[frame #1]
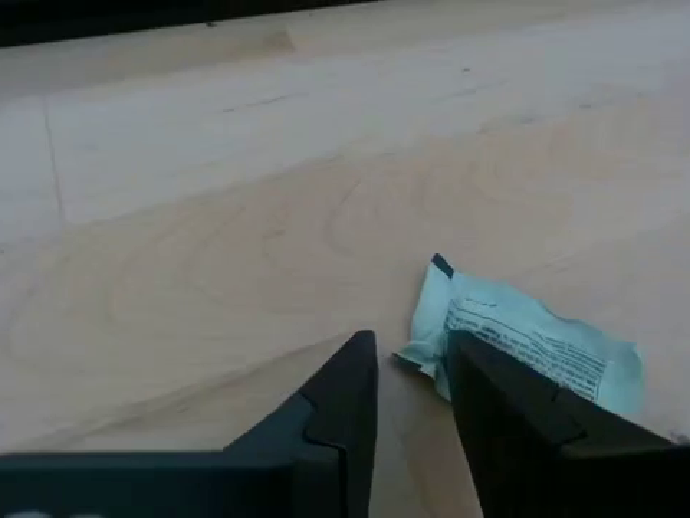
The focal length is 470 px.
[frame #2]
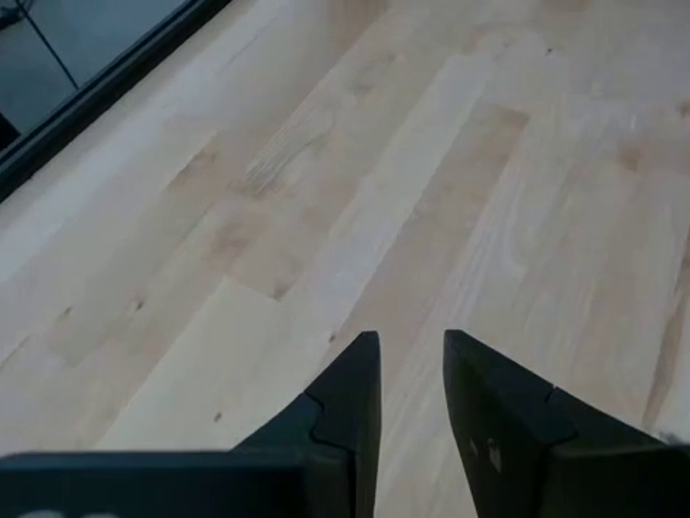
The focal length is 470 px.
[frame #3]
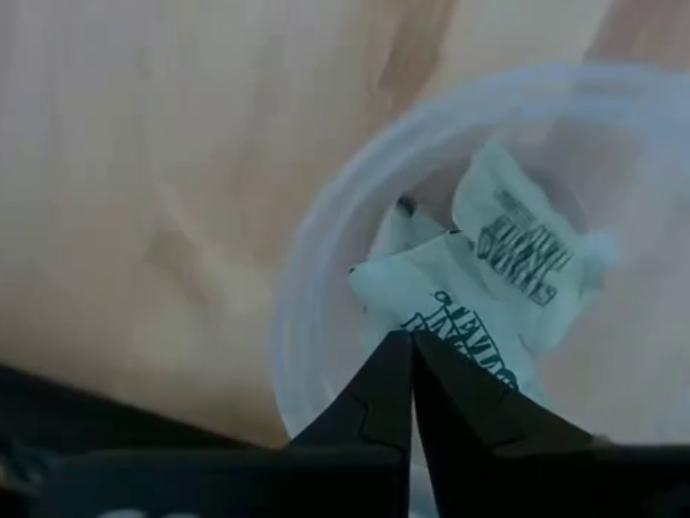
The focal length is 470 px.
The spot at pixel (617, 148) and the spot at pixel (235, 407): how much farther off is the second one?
The spot at pixel (235, 407) sits 3.3 cm further back.
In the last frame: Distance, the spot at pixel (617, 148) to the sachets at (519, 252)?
Around 4.1 cm.
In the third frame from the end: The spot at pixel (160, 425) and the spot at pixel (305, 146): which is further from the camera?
I think the spot at pixel (305, 146).
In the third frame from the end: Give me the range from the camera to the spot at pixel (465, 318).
That's 9.5 cm.
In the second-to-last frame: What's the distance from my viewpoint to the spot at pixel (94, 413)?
It's roughly 28.8 cm from the lens.
